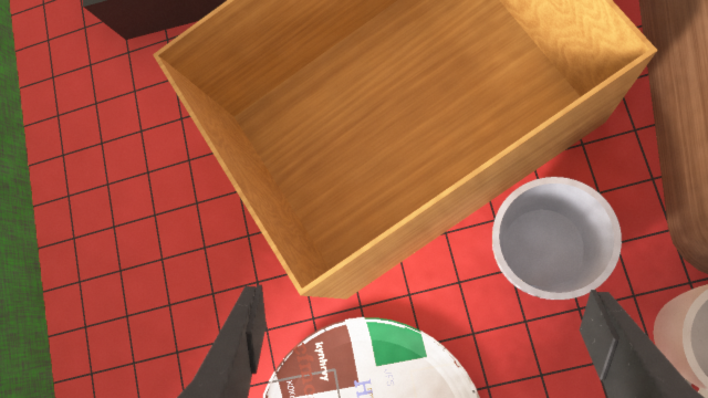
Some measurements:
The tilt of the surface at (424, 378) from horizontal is 0 degrees.
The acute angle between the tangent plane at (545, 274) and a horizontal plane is 0 degrees.
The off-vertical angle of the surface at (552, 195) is 5 degrees.
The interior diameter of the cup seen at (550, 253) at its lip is 7 centimetres.
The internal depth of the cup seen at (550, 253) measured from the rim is 7 centimetres.
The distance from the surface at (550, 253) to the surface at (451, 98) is 15 centimetres.
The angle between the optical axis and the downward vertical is 15 degrees.
